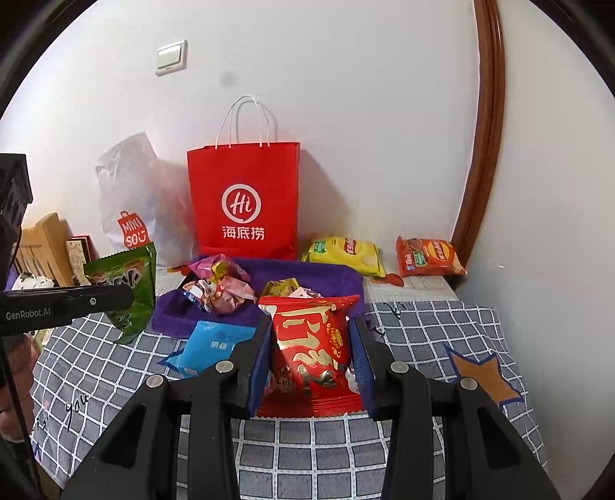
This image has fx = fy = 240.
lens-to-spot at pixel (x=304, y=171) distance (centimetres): 52.8
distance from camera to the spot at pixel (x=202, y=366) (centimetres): 24.5
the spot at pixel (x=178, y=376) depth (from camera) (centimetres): 27.6
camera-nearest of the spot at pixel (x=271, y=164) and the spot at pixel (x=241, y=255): spot at pixel (x=271, y=164)
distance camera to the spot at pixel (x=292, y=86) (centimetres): 41.3
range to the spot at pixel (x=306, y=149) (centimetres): 49.8
